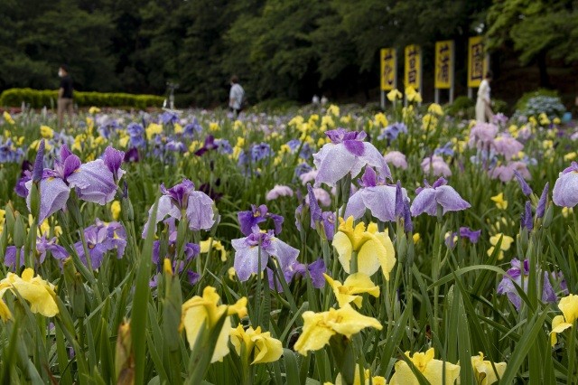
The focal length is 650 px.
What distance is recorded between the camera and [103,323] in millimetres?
722

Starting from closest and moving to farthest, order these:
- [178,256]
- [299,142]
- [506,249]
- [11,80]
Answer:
1. [178,256]
2. [506,249]
3. [299,142]
4. [11,80]

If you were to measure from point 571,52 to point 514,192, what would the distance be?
14.5m

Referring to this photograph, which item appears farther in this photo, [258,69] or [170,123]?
[258,69]

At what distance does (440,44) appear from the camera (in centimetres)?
2089

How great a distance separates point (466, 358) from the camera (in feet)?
2.37

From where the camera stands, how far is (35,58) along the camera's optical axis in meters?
31.4

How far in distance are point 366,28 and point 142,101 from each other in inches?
411

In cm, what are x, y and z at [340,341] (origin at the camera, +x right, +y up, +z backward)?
(4, -12, -55)

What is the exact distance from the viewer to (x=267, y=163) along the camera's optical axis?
3.44 meters

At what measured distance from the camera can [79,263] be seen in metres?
0.99

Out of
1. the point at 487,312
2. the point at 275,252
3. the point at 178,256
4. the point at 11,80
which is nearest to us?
the point at 178,256

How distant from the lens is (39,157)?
0.89 metres

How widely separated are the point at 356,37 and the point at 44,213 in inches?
889

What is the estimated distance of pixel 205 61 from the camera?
34.4 meters

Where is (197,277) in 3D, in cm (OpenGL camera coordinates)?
(-17, -16, -121)

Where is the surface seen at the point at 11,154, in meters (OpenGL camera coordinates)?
(-1.27, 0.17, -2.99)

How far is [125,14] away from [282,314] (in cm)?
4083

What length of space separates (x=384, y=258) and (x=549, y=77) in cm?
2361

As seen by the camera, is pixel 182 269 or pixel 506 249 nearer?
pixel 182 269

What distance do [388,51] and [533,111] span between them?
933 centimetres

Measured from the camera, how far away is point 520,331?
1090 millimetres

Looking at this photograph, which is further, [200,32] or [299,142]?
[200,32]
